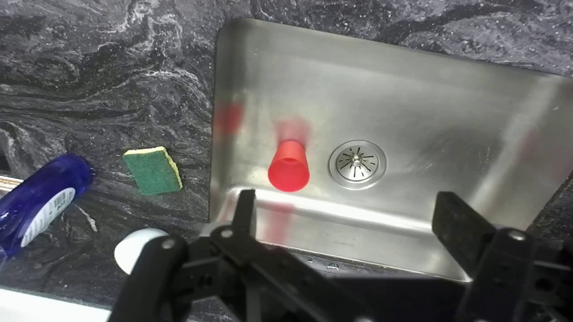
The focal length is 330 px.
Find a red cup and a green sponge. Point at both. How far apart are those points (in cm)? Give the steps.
Red cup: pixel (289, 175), depth: about 60.1 cm
Green sponge: pixel (152, 166), depth: about 52.2 cm
Offset across the image: about 21.9 cm
Depth offset = 60.1 - 52.2 = 7.9 cm
Distance = sqrt(offset across the image^2 + depth offset^2) = sqrt(21.9^2 + 7.9^2) = 23.3 cm
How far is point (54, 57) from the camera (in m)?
0.461
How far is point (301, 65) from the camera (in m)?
0.571
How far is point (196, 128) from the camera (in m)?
0.496
